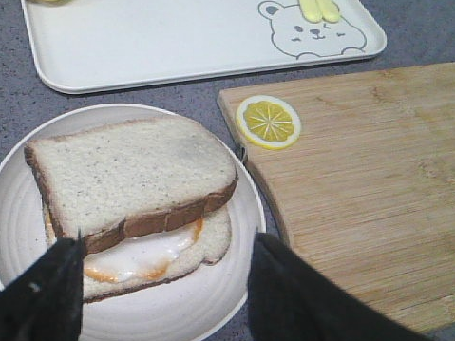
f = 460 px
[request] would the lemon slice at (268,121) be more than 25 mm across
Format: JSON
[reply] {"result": true}
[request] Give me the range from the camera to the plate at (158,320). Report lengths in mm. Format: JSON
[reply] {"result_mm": 313}
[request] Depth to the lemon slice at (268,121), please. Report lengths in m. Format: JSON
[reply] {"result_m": 0.410}
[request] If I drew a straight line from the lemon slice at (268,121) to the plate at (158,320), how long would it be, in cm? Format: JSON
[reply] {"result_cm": 19.6}
